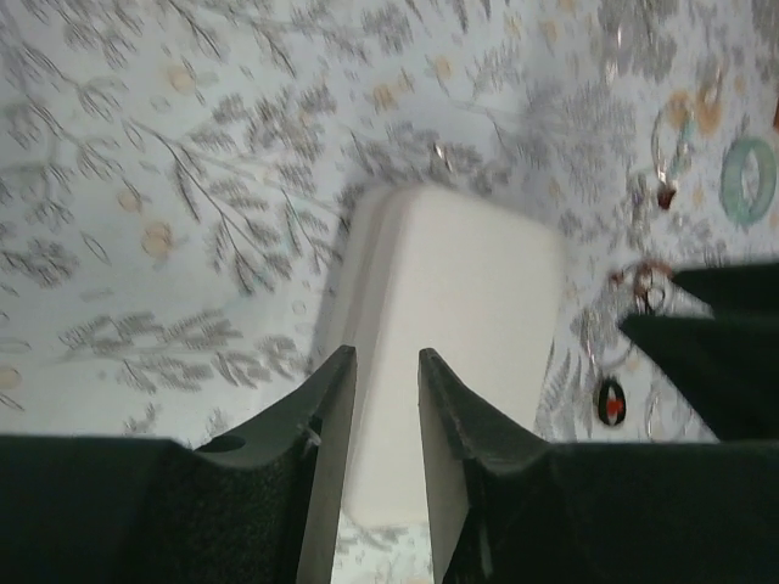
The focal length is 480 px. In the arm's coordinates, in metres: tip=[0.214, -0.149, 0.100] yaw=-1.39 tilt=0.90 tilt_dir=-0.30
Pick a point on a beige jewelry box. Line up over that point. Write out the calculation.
Beige jewelry box: at (450, 273)
Going straight down, the gripper lands at: (287, 318)
Error right in the image ~ 0.059 m
Error up in the image ~ 0.023 m
Image right, in the arm's axes = (cos(yaw), sin(yaw)) = (cos(-1.39), sin(-1.39)) = (0.180, -0.984)
Image up, in the arm's axes = (-sin(yaw), cos(yaw)) = (0.984, 0.180)
Move = error right * image right + error up * image up = 0.059 * (0.180, -0.984) + 0.023 * (0.984, 0.180) = (0.033, -0.054) m
Goal = tip + move = (0.214, -0.149) + (0.033, -0.054) = (0.247, -0.203) m
Length of the move = sqrt(0.033**2 + (-0.054)**2) = 0.063 m
Lined up before moving (within 0.02 m)? 0.063 >= 0.02, so no
